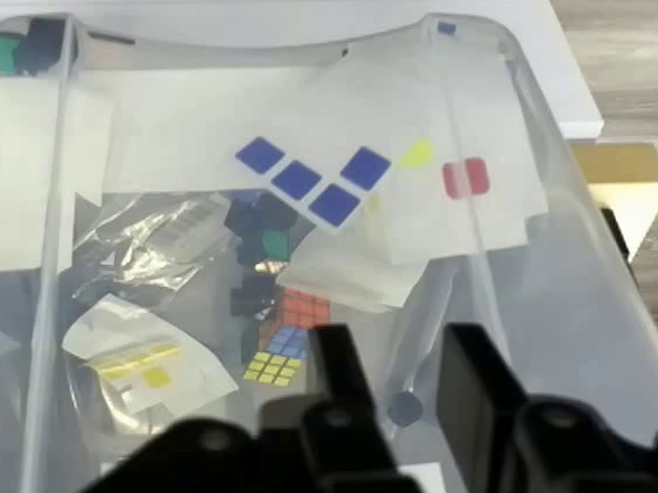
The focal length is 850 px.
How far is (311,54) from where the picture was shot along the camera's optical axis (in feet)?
1.148

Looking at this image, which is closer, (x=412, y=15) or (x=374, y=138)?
(x=374, y=138)

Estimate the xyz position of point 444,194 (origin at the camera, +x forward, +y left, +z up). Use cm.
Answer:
(31.5, -4.1, 1.8)

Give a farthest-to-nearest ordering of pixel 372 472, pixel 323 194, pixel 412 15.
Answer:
pixel 412 15 → pixel 323 194 → pixel 372 472

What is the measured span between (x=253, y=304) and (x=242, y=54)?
4.19 inches

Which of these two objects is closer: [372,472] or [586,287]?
[372,472]

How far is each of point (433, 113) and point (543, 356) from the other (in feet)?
0.338

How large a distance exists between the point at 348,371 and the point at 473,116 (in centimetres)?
20.0

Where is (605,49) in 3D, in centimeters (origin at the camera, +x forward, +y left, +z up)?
(148.4, -45.0, 32.4)

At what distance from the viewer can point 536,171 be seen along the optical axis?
0.315m

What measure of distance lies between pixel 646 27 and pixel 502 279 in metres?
1.295

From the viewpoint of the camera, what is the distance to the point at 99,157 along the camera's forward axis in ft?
1.090

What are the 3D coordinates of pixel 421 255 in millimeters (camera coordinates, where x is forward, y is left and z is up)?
(307, -32, -3)

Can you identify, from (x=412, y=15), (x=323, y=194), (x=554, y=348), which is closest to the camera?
(x=554, y=348)

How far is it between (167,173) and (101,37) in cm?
6.6

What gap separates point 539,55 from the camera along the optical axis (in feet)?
1.895

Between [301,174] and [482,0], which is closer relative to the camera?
[301,174]

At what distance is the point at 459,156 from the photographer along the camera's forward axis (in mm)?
321

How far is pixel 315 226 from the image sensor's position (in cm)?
31.9

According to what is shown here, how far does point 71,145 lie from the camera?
1.075ft

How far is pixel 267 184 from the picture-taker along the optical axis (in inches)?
12.90

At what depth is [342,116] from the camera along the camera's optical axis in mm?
334
